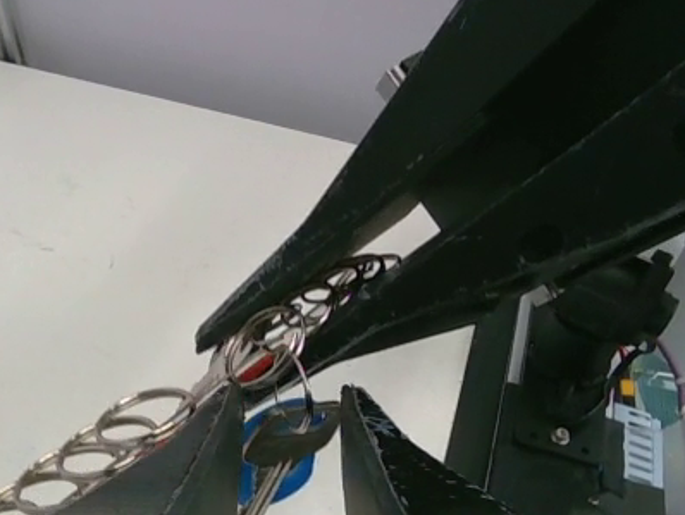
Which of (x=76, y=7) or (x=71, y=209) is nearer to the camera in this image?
(x=71, y=209)

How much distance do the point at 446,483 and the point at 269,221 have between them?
0.620m

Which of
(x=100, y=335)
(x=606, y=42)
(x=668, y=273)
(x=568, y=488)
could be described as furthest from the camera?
(x=100, y=335)

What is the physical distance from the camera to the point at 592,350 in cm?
53.6

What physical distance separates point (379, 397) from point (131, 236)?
0.969 feet

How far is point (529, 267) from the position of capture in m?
0.140

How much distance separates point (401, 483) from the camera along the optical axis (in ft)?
0.289

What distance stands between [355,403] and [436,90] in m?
0.065

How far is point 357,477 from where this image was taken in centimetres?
10.2

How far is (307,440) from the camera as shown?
164 millimetres

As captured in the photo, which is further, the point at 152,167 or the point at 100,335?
the point at 152,167

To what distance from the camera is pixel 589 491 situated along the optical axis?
0.506 metres

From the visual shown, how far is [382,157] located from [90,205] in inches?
23.89

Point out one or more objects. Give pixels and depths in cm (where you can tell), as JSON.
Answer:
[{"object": "keyring", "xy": [111, 421]}, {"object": "small flat grey key", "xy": [288, 441], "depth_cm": 16.3}]

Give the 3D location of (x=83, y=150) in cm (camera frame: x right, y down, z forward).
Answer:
(-29.2, -12.0, 75.4)

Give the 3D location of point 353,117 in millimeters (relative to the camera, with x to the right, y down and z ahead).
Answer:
(12, -168, 846)

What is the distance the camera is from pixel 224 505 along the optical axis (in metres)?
0.102

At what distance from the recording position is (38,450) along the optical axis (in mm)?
483
